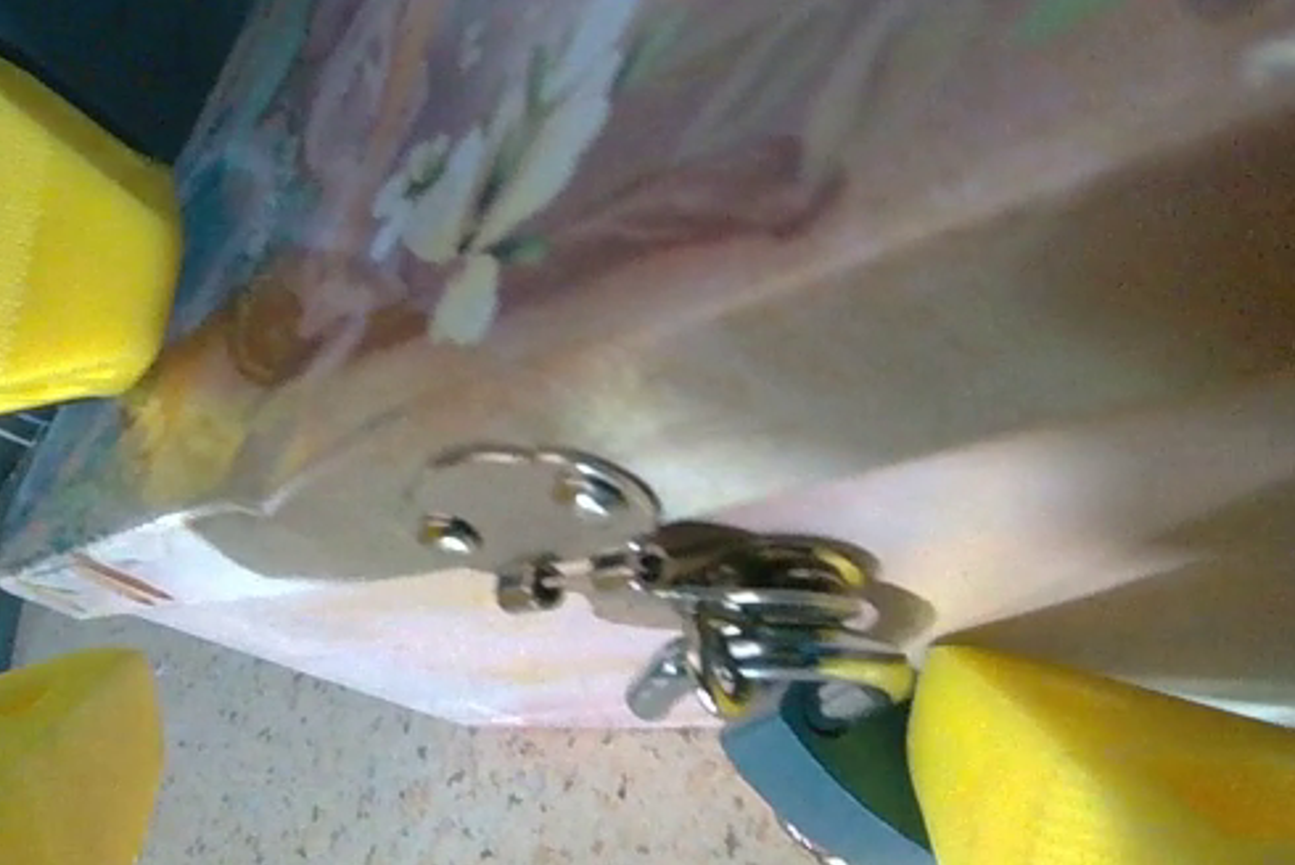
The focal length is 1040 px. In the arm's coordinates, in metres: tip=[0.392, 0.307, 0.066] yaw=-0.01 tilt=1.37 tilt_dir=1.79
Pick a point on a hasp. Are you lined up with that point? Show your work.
Hasp: at (527, 503)
Spot straight below the gripper: (889, 846)
Error right in the image ≈ 0.022 m, ignoring height (the point only appears left of the landing spot because of the viewpoint)
Error up in the image ≈ 0.000 m
Image right, in the arm's axes = (cos(yaw), sin(yaw)) = (cos(-0.01), sin(-0.01)) = (1.000, -0.010)
Image up, in the arm's axes = (-sin(yaw), cos(yaw)) = (0.010, 1.000)
Move = error right × image right + error up × image up = 0.022 × (1.000, -0.010) + 0.000 × (0.010, 1.000) = (0.022, 0.000) m
Target = tip + move = (0.392, 0.307) + (0.022, 0.000) = (0.414, 0.307) m
Distance to move = √(0.022² + 0.000²) = 0.022 m
Lined up (within 0.02 m)? 0.022 ≥ 0.02, so no
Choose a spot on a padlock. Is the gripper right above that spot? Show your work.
Padlock: at (817, 805)
Spot straight below the gripper: (889, 846)
Error right in the image ≈ 0.012 m, ignoring height (the point only appears left of the landing spot because of the viewpoint)
Error up in the image ≈ -0.007 m, ignoring height (the point only appears above the landing spot because of the viewpoint)
Image right, in the arm's axes = (cos(yaw), sin(yaw)) = (cos(-0.01), sin(-0.01)) = (1.000, -0.010)
Image up, in the arm's axes = (-sin(yaw), cos(yaw)) = (0.010, 1.000)
Move = error right × image right + error up × image up = 0.012 × (1.000, -0.010) + (-0.007) × (0.010, 1.000) = (0.012, -0.007) m
Target = tip + move = (0.392, 0.307) + (0.012, -0.007) = (0.404, 0.300) m
Distance to move = √(0.012² + (-0.007)²) = 0.014 m
Lined up (within 0.02 m)? 0.014 < 0.02, so yes
